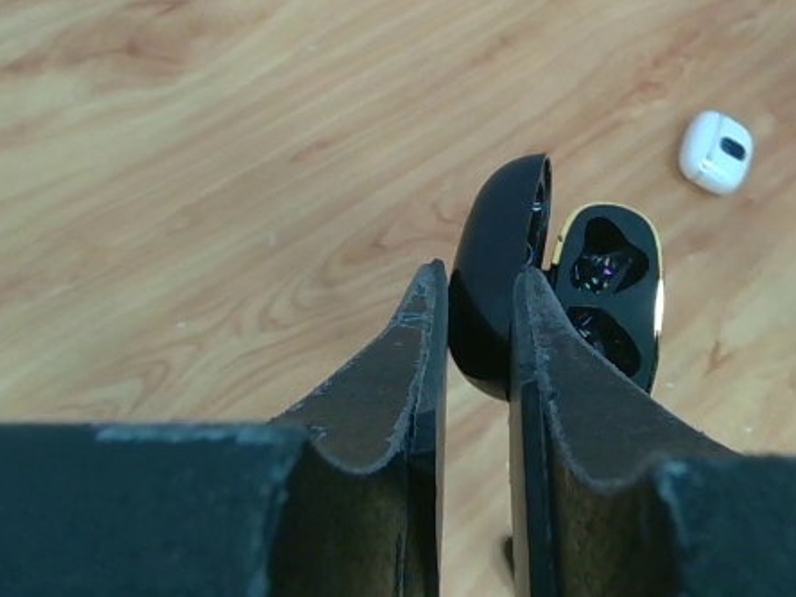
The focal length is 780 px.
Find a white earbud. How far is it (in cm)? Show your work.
Pixel: (716, 140)
Opposite edges: (685, 137), (748, 168)
Size in pixels = √((748 − 685)² + (168 − 137)²) = 70 px
True size ≈ 4.5 cm
Distance = focal length × true size / size in pixels = 780 × 4.5 / 70 = 50.1 cm
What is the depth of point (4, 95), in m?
0.415
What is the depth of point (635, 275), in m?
0.160
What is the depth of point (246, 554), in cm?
3.2
